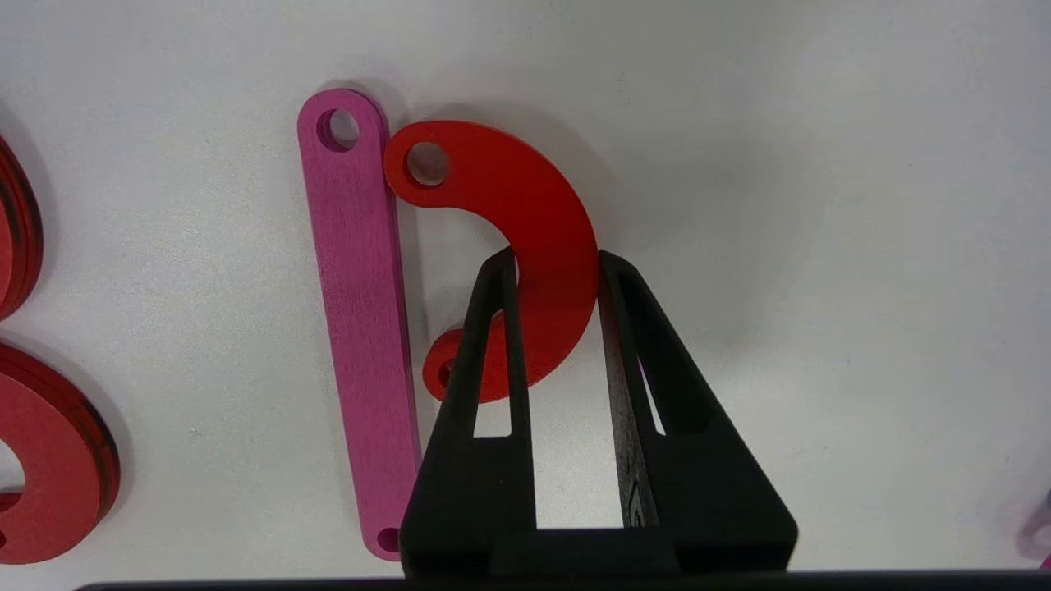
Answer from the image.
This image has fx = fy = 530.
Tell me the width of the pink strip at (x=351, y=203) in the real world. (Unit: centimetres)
1.9 cm
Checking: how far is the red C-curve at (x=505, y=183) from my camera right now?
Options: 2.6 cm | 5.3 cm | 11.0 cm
11.0 cm
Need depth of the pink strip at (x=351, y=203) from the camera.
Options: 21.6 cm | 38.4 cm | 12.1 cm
12.1 cm
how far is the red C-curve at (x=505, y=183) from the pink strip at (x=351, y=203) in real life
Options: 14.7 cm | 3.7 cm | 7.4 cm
3.7 cm
